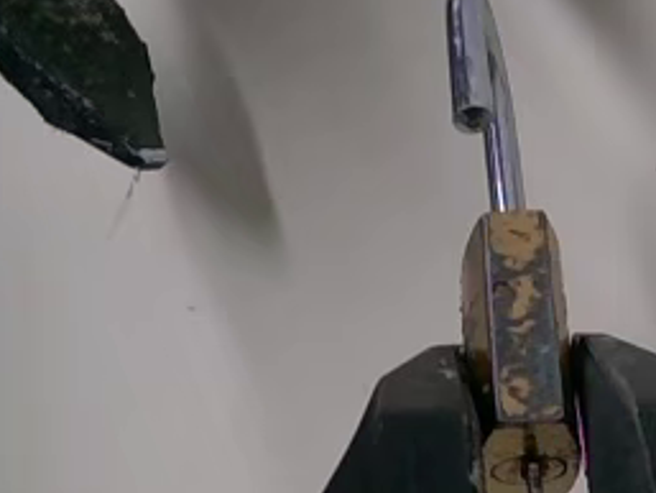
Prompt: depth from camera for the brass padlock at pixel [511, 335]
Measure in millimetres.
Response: 93 mm.

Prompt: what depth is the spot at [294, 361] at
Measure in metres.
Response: 0.171 m.

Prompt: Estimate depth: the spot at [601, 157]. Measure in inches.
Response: 6.3 in.

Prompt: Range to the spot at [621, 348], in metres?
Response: 0.090 m.

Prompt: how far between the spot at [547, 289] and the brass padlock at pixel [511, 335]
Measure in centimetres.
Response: 0.6 cm.

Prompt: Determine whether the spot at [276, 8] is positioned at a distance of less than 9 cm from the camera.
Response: No.

